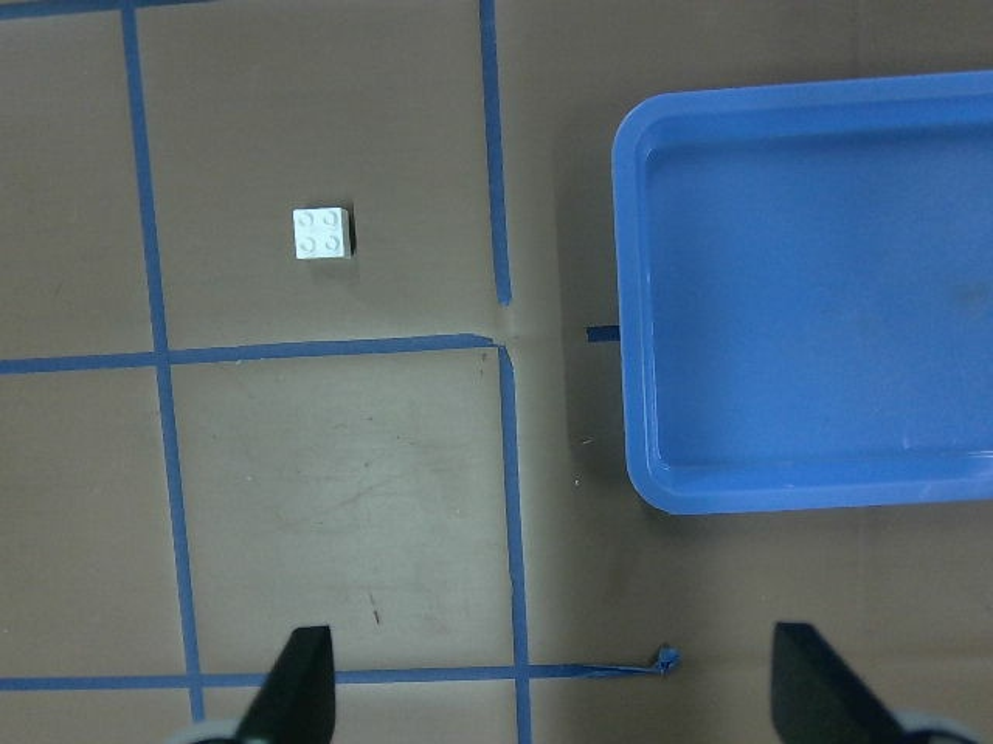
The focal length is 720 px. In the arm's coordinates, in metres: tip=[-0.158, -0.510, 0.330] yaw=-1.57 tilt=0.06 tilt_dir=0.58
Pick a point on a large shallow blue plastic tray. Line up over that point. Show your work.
Large shallow blue plastic tray: at (804, 225)
Spot straight below the gripper: (540, 429)
Gap right in the image ≈ 0.175 m
Gap up in the image ≈ 0.134 m
Image right, in the arm's axes = (cos(yaw), sin(yaw)) = (cos(-1.57), sin(-1.57)) = (0.001, -1.000)
Image up, in the arm's axes = (-sin(yaw), cos(yaw)) = (1.000, 0.001)
Move = gap right × image right + gap up × image up = 0.175 × (0.001, -1.000) + 0.134 × (1.000, 0.001) = (0.134, -0.175) m
New position = tip + move = (-0.158, -0.510) + (0.134, -0.175) = (-0.024, -0.685) m
Distance to move = √(0.134² + (-0.175)²) = 0.220 m
Lined up before moving (within 0.02 m)? 0.220 ≥ 0.02, so no
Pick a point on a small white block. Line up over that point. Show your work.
Small white block: at (321, 236)
Spot straight below the gripper: (540, 429)
Gap right in the image ≈ -0.141 m
Gap up in the image ≈ 0.133 m
Image right, in the arm's axes = (cos(yaw), sin(yaw)) = (cos(-1.57), sin(-1.57)) = (0.001, -1.000)
Image up, in the arm's axes = (-sin(yaw), cos(yaw)) = (1.000, 0.001)
Move = gap right × image right + gap up × image up = -0.141 × (0.001, -1.000) + 0.133 × (1.000, 0.001) = (0.133, 0.141) m
New position = tip + move = (-0.158, -0.510) + (0.133, 0.141) = (-0.025, -0.369) m
Distance to move = √(0.133² + 0.141²) = 0.194 m
Lined up before moving (within 0.02 m)? 0.194 ≥ 0.02, so no
